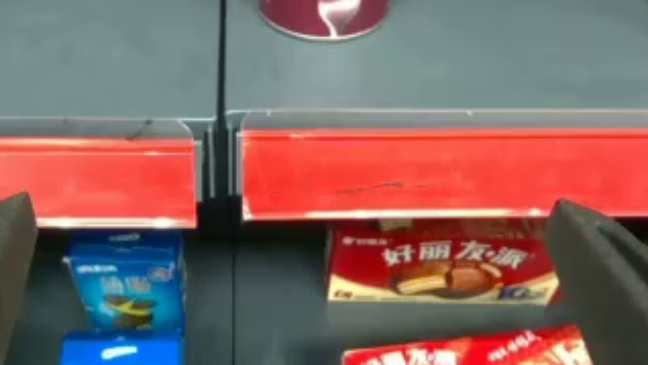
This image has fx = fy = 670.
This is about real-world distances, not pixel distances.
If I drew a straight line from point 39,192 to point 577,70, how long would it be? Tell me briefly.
Approximately 0.26 m.
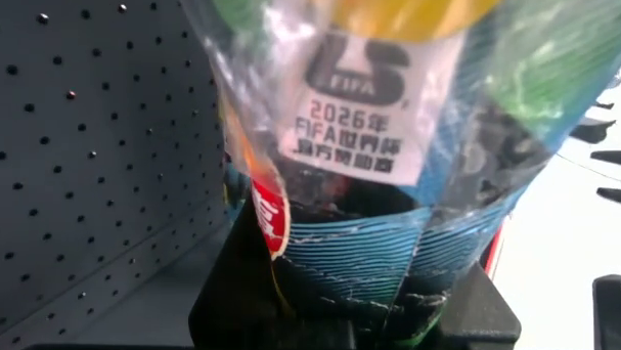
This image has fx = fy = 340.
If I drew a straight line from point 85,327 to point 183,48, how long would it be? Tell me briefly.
Approximately 0.27 m.
